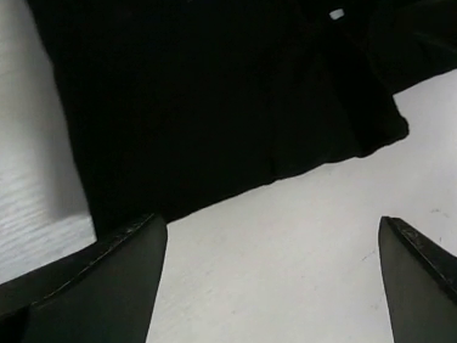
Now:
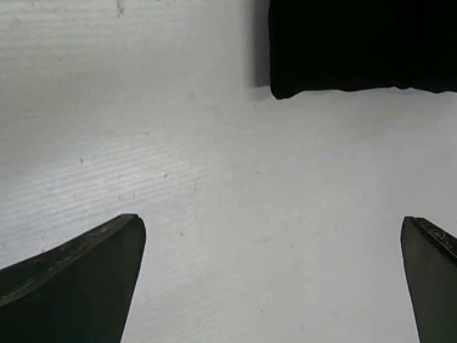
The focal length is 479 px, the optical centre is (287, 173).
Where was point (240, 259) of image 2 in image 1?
out of view
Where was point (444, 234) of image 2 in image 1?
on the gripper
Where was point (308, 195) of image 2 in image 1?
[193, 293]
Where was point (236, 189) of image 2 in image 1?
hidden
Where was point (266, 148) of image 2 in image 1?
hidden
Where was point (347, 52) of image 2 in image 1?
[189, 165]
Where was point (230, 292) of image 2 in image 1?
out of view
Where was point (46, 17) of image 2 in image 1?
out of view
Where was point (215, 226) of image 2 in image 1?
out of view
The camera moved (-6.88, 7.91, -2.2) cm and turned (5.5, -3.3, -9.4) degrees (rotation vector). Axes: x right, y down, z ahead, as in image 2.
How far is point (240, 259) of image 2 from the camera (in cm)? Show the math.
In image 1: out of view, so can't triangulate
Depth by eye ≈ 28.9 cm
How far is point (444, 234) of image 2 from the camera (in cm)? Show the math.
In image 1: it moves with the camera, so can't triangulate
Depth by eye ≈ 12.3 cm
